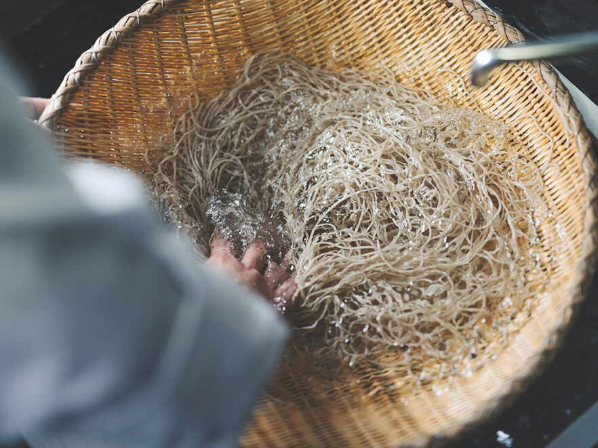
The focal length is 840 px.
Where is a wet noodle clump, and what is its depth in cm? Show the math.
Location: (363, 207)
Edge pixels: (182, 118), (535, 290)
Apparent span = sqrt((535 - 182)^2 + (290 - 118)^2) = 393 px
Real span ≈ 36.0 cm
Distance from the camera = focal length * real span / apparent span = 840 * 36.0 / 393 = 76.9 cm
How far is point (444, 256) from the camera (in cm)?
74.1
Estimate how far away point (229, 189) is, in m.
0.820
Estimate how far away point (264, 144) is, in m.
0.834
